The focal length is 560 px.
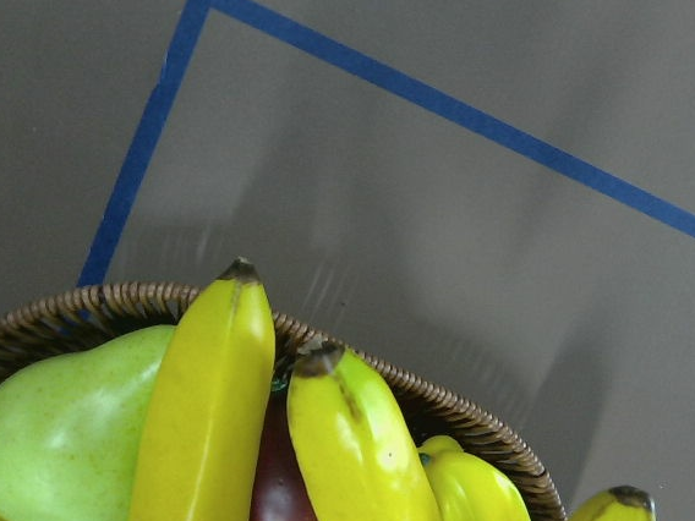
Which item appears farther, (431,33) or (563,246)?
(563,246)

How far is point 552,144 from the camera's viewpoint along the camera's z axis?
0.909 ft

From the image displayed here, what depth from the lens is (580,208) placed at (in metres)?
0.285

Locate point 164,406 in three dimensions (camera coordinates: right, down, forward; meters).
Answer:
(-0.061, 0.049, 0.190)

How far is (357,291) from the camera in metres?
0.278

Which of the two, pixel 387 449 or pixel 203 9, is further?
pixel 203 9

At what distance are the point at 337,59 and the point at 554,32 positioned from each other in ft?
0.346

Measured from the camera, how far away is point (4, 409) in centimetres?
20.1

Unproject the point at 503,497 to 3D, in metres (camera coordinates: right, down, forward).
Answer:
(0.067, 0.102, 0.242)

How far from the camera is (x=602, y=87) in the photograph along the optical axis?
275mm

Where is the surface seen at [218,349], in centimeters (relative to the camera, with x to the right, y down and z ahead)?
(-4.2, 2.9, 18.7)

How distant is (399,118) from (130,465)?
185 mm

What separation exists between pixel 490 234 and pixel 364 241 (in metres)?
0.064

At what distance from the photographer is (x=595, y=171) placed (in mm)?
282

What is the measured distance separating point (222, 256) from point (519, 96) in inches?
6.35

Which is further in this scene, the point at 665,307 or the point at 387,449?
the point at 665,307

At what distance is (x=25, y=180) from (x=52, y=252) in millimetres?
33

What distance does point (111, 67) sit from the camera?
246 millimetres

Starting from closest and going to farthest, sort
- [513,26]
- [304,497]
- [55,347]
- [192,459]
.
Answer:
1. [192,459]
2. [304,497]
3. [55,347]
4. [513,26]

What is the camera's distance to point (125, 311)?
23.0 centimetres

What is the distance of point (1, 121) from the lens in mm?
244

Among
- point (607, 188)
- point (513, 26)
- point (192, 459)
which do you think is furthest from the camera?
point (607, 188)

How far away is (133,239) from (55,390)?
8.0 cm
